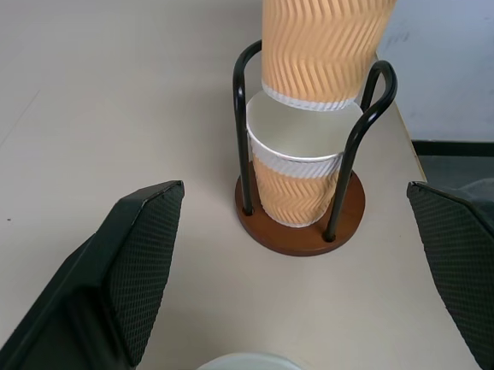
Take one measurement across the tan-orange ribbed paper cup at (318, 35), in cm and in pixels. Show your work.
True span ≈ 5.7 cm
Edge pixels: (262, 35), (382, 35)
Apparent span = 382 − 262 = 120 px
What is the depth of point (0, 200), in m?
0.286
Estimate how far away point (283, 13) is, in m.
0.148
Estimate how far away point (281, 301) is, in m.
0.232
